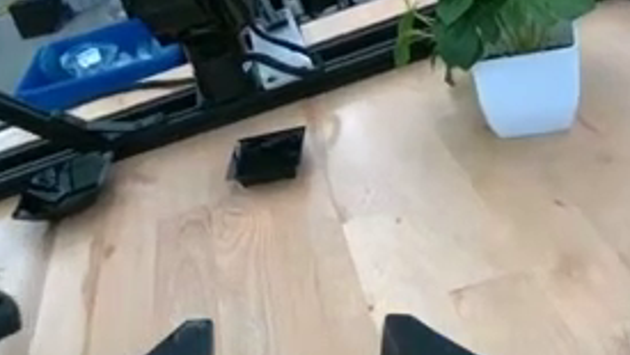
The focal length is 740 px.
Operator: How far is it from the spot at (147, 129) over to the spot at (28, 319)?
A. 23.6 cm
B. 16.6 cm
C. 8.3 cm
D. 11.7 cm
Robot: A.
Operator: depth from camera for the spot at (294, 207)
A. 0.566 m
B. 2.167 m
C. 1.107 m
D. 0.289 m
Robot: A.
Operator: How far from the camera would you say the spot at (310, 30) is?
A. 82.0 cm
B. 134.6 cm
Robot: A.
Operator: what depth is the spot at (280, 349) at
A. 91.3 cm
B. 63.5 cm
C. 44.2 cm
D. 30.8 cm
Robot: C.
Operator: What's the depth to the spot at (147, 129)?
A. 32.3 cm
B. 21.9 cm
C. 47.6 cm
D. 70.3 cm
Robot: D.
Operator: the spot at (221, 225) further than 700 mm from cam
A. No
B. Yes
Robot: A.
